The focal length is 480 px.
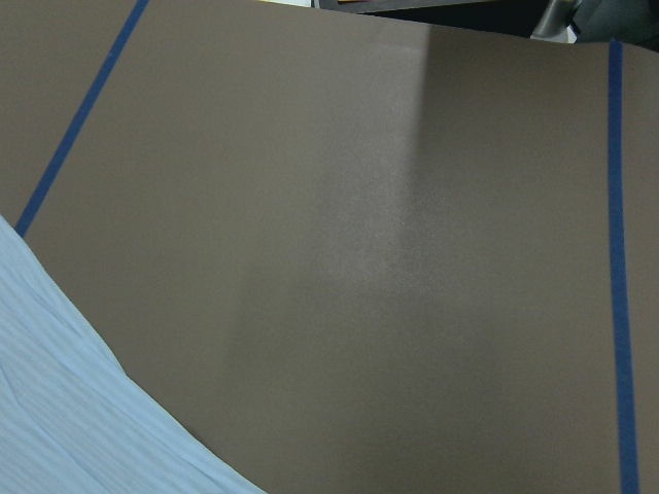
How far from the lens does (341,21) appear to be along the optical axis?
1.332 feet

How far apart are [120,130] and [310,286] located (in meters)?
0.194

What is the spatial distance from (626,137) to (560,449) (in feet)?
0.761

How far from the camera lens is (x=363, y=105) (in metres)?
0.369

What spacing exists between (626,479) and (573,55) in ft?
1.027

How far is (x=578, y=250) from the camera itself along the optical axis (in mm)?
317

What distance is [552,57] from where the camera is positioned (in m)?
0.386

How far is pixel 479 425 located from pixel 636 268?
5.92 inches

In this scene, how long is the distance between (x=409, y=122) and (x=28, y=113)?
297 millimetres

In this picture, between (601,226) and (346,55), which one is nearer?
(601,226)

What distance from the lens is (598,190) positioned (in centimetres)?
33.5

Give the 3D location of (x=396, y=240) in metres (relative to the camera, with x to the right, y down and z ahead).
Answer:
(0.045, -0.003, 0.322)

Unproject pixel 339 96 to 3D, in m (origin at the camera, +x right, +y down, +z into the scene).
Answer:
(0.007, -0.117, 0.373)

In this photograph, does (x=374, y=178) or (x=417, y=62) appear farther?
(x=417, y=62)

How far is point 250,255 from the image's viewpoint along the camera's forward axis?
12.57 inches

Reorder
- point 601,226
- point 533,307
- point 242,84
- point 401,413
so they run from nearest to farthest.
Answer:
point 401,413
point 533,307
point 601,226
point 242,84

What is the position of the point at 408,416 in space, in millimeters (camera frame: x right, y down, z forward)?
(45, 99, 276)

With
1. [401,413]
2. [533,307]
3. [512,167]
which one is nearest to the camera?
[401,413]

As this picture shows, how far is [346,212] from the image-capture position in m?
0.331

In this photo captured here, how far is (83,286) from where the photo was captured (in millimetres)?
312

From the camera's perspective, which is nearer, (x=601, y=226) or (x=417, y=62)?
(x=601, y=226)

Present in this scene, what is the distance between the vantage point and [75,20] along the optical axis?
0.412 meters

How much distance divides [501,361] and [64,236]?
0.299 m
